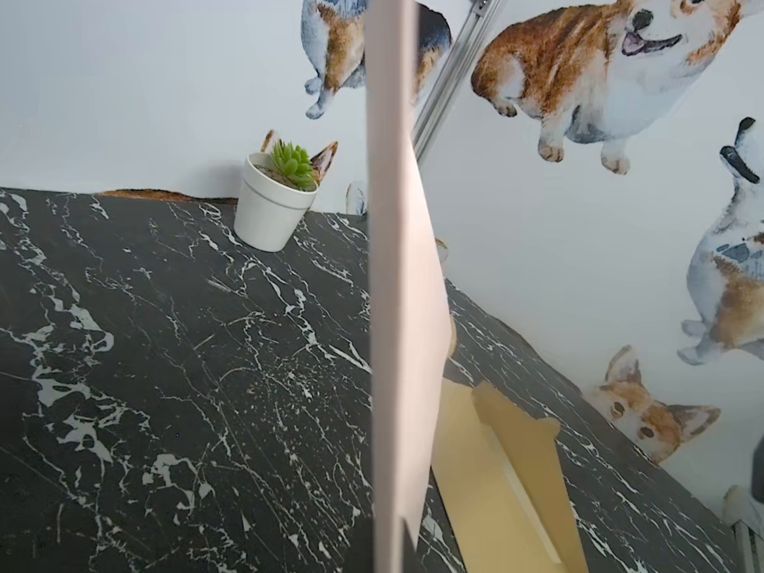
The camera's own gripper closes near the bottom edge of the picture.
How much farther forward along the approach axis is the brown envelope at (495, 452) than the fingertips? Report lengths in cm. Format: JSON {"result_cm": 26.8}
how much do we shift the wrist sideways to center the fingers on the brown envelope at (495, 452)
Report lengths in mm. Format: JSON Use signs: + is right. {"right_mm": 114}
